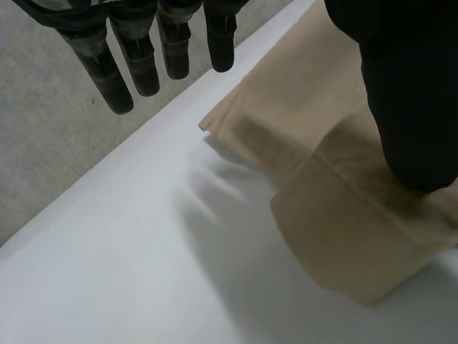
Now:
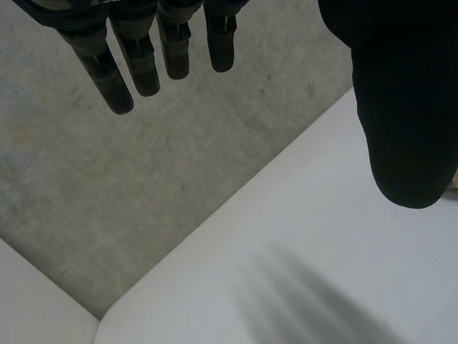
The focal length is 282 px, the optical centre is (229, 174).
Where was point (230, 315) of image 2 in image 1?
[121, 227]
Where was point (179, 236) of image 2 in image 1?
[91, 160]
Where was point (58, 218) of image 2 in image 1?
out of view
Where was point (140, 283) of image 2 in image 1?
[43, 212]
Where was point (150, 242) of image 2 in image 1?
[54, 165]
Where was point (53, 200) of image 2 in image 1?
out of view
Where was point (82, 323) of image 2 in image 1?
out of view
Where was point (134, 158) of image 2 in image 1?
[21, 57]
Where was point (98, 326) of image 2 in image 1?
out of view
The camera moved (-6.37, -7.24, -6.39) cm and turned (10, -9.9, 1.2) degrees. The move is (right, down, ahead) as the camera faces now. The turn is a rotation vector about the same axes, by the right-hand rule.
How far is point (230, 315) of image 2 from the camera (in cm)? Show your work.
In image 1: (121, 227)
Lens distortion: small
Without the rotation = (121, 227) rotated by (-10, 9.9, -1.2) degrees = (172, 278)
Shift in x = 172 - 230 = -58 px
Pixels from centre = 172 - 229 = -57 px
Depth = (focal length * move right - pixels from centre * move ahead) / shift = (282 * (-6.37) - (-57) * (-6.39)) / (-58) = (-1796.34 - 364.23) / (-58) = -2160.57 / (-58) = 37.3 cm
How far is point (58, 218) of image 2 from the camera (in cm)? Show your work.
In image 1: out of view, so can't triangulate
Depth: about 62.7 cm
